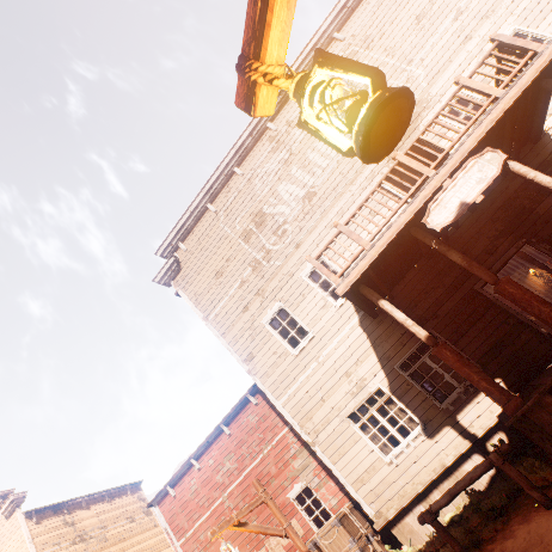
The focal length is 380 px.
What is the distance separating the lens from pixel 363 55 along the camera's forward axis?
13.8 metres

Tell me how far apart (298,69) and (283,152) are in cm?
308

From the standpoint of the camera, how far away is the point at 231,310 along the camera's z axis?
44.1ft

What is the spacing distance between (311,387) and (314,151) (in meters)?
7.92

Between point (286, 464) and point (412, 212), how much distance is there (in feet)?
34.4

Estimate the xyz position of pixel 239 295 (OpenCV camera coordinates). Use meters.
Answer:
(-1.34, 0.73, 13.43)

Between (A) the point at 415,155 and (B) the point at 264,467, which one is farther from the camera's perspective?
(B) the point at 264,467

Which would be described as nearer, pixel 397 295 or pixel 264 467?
pixel 397 295

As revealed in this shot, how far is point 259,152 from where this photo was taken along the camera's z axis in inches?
578

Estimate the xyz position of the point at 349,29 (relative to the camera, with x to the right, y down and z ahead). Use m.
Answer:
(2.44, -8.49, 14.35)

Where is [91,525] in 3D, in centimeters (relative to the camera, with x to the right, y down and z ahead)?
(-1007, 1361, 1891)

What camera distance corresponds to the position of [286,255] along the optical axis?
13073 mm

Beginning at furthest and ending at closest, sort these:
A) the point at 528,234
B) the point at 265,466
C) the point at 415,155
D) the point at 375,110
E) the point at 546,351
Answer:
the point at 265,466, the point at 528,234, the point at 546,351, the point at 415,155, the point at 375,110

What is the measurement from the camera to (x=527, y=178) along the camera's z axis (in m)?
8.18

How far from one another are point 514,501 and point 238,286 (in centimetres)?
934

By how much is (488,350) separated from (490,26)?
919 centimetres

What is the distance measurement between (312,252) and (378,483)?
692 centimetres

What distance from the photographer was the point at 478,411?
9.69m

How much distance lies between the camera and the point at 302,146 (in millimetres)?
13924

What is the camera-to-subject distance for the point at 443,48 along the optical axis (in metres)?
12.6

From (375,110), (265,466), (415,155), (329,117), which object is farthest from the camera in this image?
(265,466)

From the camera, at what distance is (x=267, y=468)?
14.3 m

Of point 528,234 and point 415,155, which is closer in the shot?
point 415,155
